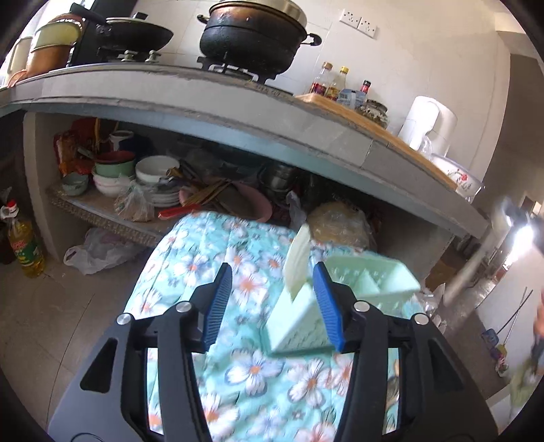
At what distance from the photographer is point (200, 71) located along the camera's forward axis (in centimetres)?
25.5

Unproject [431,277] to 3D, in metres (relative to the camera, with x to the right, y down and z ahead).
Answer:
(0.883, 0.342, 0.879)

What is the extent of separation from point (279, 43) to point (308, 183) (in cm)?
54.5

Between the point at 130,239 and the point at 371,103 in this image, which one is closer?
the point at 130,239

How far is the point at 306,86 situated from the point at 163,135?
0.67 m

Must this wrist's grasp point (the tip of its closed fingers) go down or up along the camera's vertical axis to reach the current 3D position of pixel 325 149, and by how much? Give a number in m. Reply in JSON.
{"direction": "up", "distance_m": 0.144}

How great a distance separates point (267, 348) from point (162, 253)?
0.23 meters

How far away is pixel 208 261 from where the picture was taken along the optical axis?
0.33 metres

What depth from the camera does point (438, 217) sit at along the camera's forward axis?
43.7cm

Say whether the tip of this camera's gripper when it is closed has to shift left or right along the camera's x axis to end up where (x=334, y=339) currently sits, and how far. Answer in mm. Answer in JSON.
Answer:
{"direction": "right", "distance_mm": 25}

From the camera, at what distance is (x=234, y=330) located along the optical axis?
24.2cm

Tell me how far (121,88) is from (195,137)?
1.612 feet

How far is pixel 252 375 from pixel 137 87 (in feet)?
1.52

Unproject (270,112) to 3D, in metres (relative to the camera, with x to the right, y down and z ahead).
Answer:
(-0.004, -0.158, 0.292)

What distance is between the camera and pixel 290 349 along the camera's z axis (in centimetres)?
22.9

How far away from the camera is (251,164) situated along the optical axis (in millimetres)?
788

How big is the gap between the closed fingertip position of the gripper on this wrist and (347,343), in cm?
7.4

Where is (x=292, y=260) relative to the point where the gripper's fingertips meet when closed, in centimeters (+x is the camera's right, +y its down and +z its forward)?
(1.8, 0.8, 6.7)

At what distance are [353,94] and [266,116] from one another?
0.56 meters

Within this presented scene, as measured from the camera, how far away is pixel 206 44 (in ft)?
1.22

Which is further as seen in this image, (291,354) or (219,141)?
(219,141)

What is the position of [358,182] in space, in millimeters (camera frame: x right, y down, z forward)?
(170, -66, 388)

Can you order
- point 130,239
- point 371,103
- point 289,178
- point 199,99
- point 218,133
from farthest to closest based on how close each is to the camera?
point 289,178 > point 371,103 > point 130,239 > point 218,133 > point 199,99

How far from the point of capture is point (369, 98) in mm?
751

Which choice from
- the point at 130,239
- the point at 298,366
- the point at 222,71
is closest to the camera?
the point at 298,366

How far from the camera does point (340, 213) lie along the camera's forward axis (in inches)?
23.56

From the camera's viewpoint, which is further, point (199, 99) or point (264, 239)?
point (264, 239)
